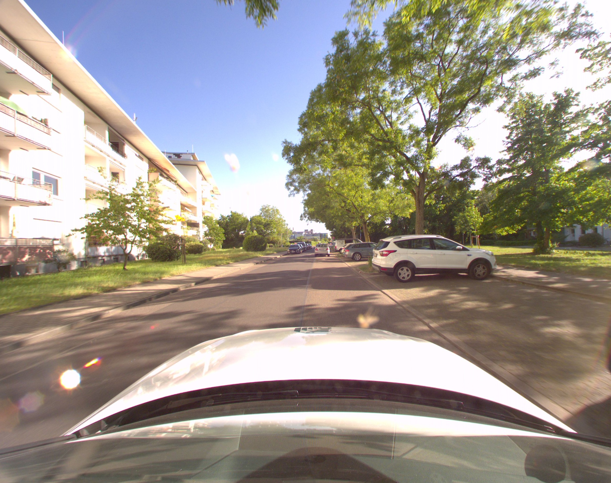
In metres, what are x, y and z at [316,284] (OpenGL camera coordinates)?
(0.26, -1.56, -8.22)

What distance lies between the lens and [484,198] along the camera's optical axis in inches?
1938

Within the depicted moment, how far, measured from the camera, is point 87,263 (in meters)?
13.8

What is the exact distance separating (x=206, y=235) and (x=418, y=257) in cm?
4280

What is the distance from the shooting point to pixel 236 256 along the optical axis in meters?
22.3

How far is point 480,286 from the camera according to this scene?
7038mm

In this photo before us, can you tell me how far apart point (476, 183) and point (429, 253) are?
8.59m

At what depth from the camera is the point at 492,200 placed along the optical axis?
764 inches

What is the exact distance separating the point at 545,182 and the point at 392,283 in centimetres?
1818

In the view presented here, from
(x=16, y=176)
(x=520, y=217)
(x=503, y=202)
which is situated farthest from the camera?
(x=503, y=202)

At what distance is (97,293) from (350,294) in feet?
26.0

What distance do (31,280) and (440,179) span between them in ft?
63.9

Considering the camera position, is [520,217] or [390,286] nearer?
[390,286]

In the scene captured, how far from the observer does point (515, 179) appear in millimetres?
19605

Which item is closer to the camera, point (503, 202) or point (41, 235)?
point (41, 235)

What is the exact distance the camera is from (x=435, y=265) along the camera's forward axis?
27.2 ft

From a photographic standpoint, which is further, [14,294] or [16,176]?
[16,176]

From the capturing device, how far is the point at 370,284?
26.5 ft

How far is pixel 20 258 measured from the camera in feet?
32.6

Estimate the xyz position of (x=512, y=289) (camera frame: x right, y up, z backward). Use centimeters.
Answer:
(577, -139, -652)

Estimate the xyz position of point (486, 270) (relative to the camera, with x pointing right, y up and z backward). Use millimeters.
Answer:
(6327, -1078, -8203)

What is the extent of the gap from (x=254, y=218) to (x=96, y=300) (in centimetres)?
6895

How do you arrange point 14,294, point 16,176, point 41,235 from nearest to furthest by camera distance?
point 14,294, point 16,176, point 41,235
